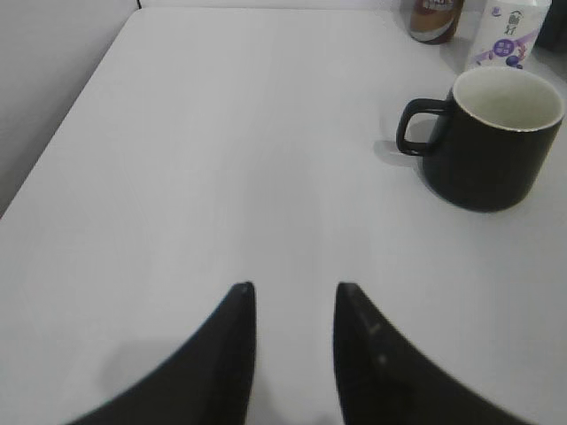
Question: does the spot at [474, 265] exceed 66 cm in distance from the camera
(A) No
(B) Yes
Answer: A

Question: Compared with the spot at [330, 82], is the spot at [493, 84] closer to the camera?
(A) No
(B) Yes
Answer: B

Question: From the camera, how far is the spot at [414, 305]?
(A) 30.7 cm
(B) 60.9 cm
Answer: A

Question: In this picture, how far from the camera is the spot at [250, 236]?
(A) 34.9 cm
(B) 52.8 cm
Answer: A

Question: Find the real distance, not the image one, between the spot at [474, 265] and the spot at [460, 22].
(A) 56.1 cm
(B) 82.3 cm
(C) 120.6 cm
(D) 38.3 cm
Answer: D

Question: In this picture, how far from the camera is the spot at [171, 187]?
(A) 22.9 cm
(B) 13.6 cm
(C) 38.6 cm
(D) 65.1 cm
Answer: C

